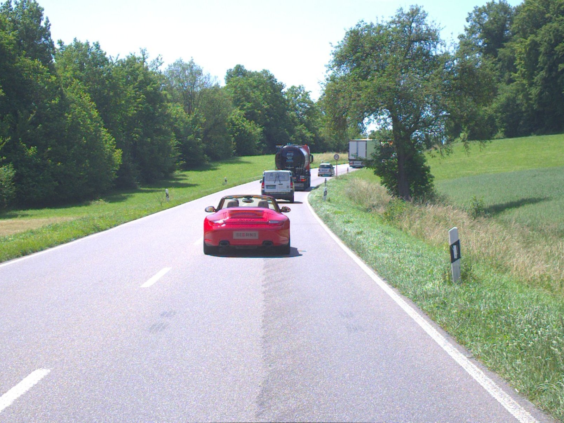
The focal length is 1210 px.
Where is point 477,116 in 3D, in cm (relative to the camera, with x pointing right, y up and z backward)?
(1057, 511, -6528)

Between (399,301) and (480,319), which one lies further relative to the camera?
(399,301)

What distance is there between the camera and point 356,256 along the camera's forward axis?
2506cm

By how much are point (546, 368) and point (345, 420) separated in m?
2.01

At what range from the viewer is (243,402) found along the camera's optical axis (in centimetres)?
860

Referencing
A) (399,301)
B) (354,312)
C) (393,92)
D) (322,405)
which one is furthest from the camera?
(393,92)

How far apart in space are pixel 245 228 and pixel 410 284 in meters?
6.80

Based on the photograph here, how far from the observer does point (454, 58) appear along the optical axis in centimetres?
6492

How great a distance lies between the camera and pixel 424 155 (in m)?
66.0

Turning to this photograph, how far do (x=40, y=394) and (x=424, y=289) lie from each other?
865cm

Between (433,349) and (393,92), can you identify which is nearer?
(433,349)

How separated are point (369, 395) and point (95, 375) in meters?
2.26

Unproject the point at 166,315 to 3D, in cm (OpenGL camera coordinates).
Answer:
(-134, -120, -1405)

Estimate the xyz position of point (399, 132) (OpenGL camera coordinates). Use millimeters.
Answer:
(6096, 4061, -62357)

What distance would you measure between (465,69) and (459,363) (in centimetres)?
5608

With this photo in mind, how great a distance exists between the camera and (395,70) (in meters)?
65.6

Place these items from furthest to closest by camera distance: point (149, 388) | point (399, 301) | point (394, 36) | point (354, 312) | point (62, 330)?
1. point (394, 36)
2. point (399, 301)
3. point (354, 312)
4. point (62, 330)
5. point (149, 388)

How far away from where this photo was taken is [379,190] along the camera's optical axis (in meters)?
75.4

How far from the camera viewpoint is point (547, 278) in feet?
73.4

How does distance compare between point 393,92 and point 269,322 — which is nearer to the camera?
point 269,322

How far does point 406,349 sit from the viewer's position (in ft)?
37.6

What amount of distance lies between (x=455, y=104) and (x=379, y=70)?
17.0 ft

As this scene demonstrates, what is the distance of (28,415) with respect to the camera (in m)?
7.97
